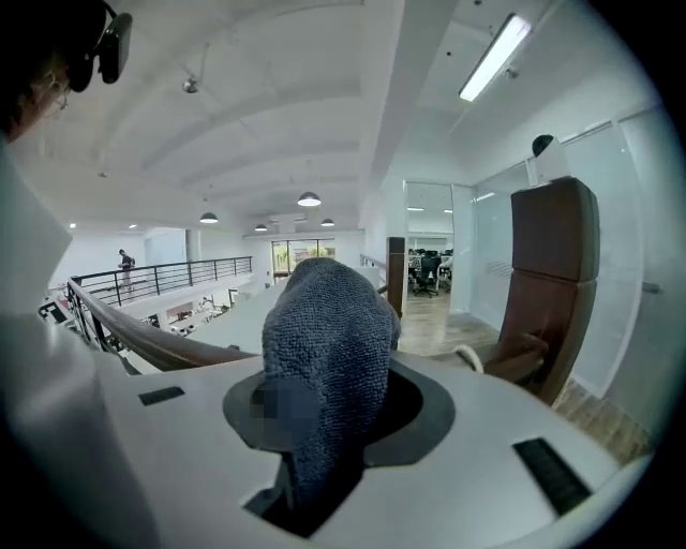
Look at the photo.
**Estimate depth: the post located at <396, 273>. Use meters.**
1.46

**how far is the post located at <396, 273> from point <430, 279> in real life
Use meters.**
2.72

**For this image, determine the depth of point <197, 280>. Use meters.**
4.86

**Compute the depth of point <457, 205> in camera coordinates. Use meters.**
2.33

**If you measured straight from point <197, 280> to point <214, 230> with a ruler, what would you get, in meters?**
2.10

